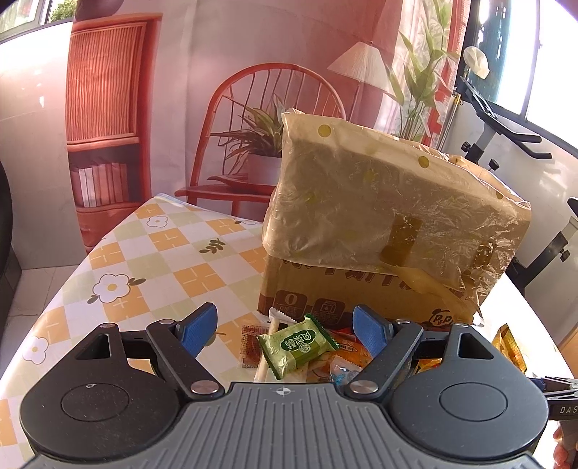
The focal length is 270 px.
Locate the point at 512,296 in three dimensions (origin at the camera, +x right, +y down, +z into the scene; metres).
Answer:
(0.530, 0.123, 0.449)

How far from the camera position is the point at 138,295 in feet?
0.997

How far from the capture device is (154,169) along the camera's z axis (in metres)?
0.566

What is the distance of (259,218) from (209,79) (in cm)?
40.7

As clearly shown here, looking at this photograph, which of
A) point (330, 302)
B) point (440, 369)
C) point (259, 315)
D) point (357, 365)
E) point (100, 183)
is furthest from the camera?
point (100, 183)

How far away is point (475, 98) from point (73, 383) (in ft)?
4.498

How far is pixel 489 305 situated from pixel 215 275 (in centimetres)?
51.2

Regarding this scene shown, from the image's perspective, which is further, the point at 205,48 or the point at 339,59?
the point at 339,59

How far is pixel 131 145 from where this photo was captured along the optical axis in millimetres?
504

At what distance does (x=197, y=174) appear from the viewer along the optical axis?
2.091 ft

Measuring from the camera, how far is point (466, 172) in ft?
0.630

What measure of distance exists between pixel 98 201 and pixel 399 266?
2.098ft

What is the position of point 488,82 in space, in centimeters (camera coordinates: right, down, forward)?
(128.2, -100.8, 107.8)

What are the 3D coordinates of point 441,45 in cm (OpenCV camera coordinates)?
(57.3, -71.7, 64.9)

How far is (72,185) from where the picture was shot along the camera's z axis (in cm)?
48.9

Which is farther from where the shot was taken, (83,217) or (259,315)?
(83,217)

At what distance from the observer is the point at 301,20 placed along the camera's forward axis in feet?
1.587

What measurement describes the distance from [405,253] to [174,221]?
0.386 meters

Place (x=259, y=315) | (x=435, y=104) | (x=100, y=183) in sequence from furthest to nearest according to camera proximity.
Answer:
(x=435, y=104) → (x=100, y=183) → (x=259, y=315)

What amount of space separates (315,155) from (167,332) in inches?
6.83

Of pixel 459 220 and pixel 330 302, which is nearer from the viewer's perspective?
pixel 459 220

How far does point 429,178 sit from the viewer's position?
0.201 metres

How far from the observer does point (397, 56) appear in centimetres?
63.0
